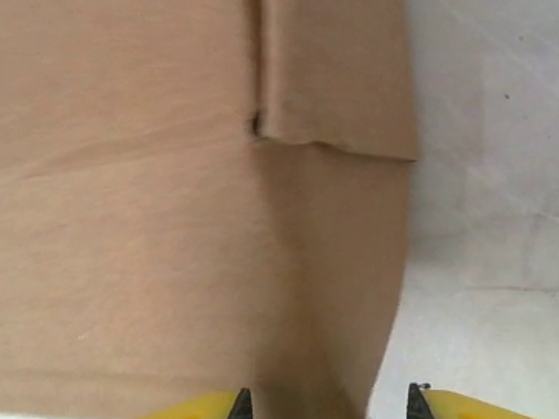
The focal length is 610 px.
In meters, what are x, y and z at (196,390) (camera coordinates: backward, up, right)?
(-0.102, -0.030, -0.014)

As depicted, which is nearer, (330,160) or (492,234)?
(330,160)

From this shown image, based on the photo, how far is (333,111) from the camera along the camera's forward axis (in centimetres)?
8.9

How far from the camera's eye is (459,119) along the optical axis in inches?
4.60

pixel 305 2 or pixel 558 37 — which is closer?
pixel 305 2

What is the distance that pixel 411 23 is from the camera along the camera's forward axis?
121 millimetres

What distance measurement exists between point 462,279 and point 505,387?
0.022m

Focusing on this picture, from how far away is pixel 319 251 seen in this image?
0.093m

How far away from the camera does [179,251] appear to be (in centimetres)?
10.0

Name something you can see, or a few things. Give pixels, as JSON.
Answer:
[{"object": "box", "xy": [65, 131]}]

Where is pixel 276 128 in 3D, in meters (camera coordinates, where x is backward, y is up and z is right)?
(-0.087, 0.012, 0.000)

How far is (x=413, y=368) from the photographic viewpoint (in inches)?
4.86

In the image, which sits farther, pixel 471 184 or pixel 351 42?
pixel 471 184

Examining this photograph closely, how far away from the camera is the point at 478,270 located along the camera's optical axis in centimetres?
11.6

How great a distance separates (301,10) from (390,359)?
76mm

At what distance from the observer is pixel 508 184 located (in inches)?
4.42
